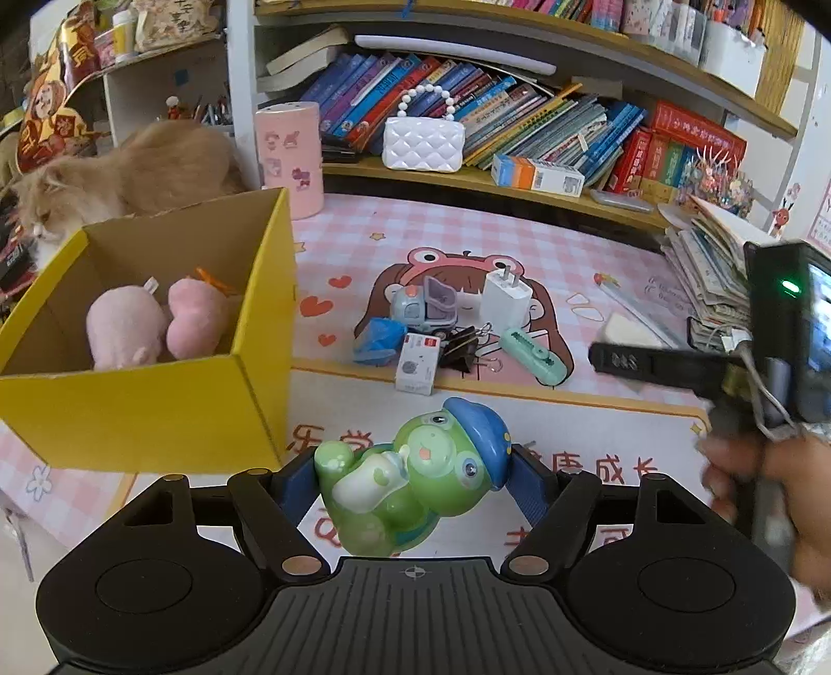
**Standing equally far from each, which of the pink cylinder at (286,127) or the green frog toy at (388,495) would call for the shorter focal length to fill the shot?**
the pink cylinder

**Ranked by vertical place in the image, with rank 1 nearest the top edge, which of the pink cylinder at (286,127) or the green frog toy at (388,495) has the higher-numbered rank?**
the green frog toy

**Which direction should a lid resting on the green frog toy at (388,495) be shifted in the image to cover the smaller pink plush at (197,326) instead, left or right?**
left

**If the pink cylinder at (286,127) were tagged 'small' and the green frog toy at (388,495) tagged 'large', would the tags be wrong?**
yes

**Would an on-camera flash light the green frog toy at (388,495) less strongly than the orange cat at (180,162)?**
no

**If you cropped rows off the bottom of the photo one at a time, which of the pink cylinder at (286,127) or the green frog toy at (388,495) would disappear first?**
the green frog toy

